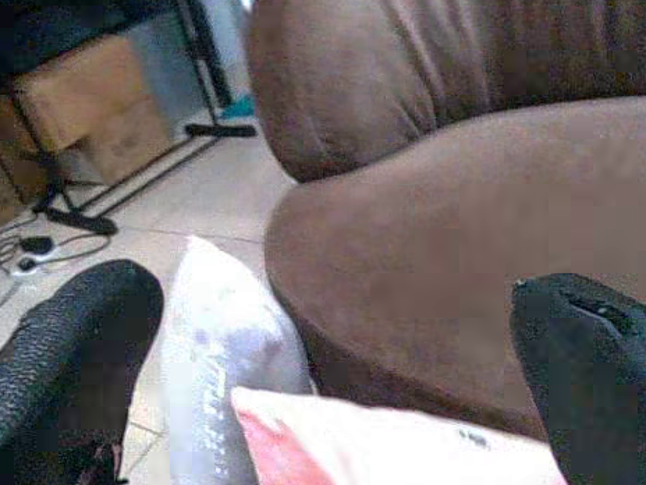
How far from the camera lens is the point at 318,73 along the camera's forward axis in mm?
703

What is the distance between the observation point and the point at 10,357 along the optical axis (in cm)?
6.5

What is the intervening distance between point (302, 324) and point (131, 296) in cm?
50.7

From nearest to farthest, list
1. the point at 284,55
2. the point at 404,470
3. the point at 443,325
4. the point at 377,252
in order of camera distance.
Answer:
the point at 404,470 < the point at 443,325 < the point at 377,252 < the point at 284,55

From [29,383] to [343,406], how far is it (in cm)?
43.3

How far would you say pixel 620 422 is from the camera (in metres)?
0.073

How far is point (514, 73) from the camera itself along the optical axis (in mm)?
798

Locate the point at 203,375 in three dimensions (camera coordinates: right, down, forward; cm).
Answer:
(-11.8, 13.1, 55.0)

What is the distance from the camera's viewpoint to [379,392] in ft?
1.744

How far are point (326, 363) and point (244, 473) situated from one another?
0.445 ft

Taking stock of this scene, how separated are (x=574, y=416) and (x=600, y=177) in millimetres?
534

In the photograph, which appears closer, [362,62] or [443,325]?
[443,325]

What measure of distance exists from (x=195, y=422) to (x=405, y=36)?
550mm

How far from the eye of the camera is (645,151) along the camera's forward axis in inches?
23.32

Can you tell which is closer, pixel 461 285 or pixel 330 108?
pixel 461 285

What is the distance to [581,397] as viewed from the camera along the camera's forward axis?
82 millimetres

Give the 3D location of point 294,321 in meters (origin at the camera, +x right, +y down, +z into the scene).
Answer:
(-0.031, 0.084, 0.601)

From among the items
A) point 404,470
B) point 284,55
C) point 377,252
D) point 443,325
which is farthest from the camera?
point 284,55

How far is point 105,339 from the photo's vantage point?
7.6 centimetres

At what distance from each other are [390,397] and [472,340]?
0.348 ft

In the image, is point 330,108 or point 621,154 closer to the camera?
point 621,154

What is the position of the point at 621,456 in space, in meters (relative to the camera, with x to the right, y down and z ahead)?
(0.038, 0.027, 0.074)

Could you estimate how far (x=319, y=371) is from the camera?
0.610 m
